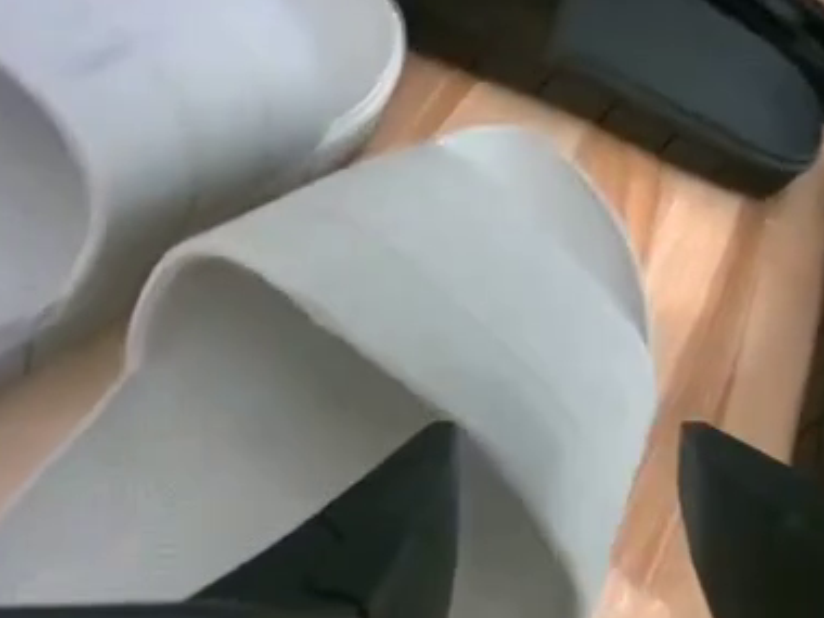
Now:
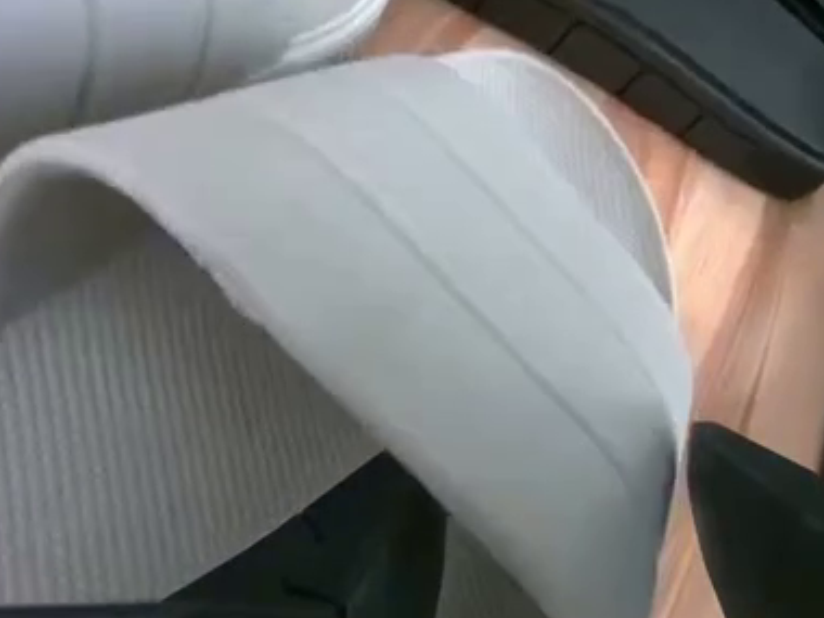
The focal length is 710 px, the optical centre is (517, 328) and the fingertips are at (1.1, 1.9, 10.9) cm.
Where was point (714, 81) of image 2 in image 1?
[681, 108]
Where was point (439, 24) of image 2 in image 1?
[439, 87]
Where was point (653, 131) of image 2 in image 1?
[632, 151]
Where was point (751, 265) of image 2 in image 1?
[727, 261]
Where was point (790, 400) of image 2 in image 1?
[766, 375]
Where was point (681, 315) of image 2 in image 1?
[659, 319]
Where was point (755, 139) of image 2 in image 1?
[724, 151]
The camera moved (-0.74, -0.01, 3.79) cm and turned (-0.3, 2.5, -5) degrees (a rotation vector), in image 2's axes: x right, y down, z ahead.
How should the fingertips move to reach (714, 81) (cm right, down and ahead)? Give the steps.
Match in image 1: (681, 108)
Lens distortion: small
Without the rotation = (681, 108) rotated by (0.3, -2.5, 5) degrees = (667, 120)
Shift in x = 667 − 714 = -47 px
Pixels from centre = 667 − 517 = 150 px
Depth = (focal length × move right − pixels from centre × move ahead) / shift = (710 × (-0.74) − 150 × 3.79) / (-47) = (-525.4 − 568.5) / (-47) = -1093.9 / (-47) = 23.3 cm
Right of the camera = (x − centre x) × depth / focal length = (714 − 517) × 23.3 / 710 = 6.5 cm
Down from the camera = (y − centre y) × depth / focal length = (81 − 328) × 23.3 / 710 = -8.1 cm
From the fingertips = (right, down, depth) − fingertips = (6.5, -8.1, 23.3) − (1.1, 1.9, 10.9) = (5.4, -10.0, 12.4) cm
If I closed now, would that point be between the fingertips? no
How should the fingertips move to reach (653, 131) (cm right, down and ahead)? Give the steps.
Match in image 1: (632, 151)
Lens distortion: small
Without the rotation = (632, 151) rotated by (0.3, -2.5, 5) degrees = (616, 158)
Shift in x = 616 − 653 = -37 px
Pixels from centre = 616 − 517 = 99 px
Depth = (focal length × move right − pixels from centre × move ahead) / shift = (710 × (-0.74) − 99 × 3.79) / (-37) = (-525.4 − 375.21) / (-37) = -900.61 / (-37) = 24.3 cm
Right of the camera = (x − centre x) × depth / focal length = (653 − 517) × 24.3 / 710 = 4.7 cm
Down from the camera = (y − centre y) × depth / focal length = (131 − 328) × 24.3 / 710 = -6.7 cm
From the fingertips = (right, down, depth) − fingertips = (4.7, -6.7, 24.3) − (1.1, 1.9, 10.9) = (3.6, -8.6, 13.4) cm
If I closed now, would that point be between the fingertips? no
